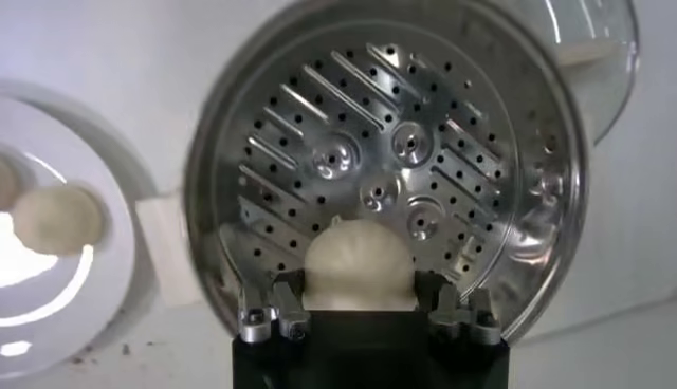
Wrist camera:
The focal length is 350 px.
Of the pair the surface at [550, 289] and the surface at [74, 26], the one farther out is the surface at [74, 26].
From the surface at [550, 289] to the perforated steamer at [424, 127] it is 6.5 in.
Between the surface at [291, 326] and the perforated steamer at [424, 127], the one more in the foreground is the surface at [291, 326].
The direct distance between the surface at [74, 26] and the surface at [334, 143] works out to 12.6 in.
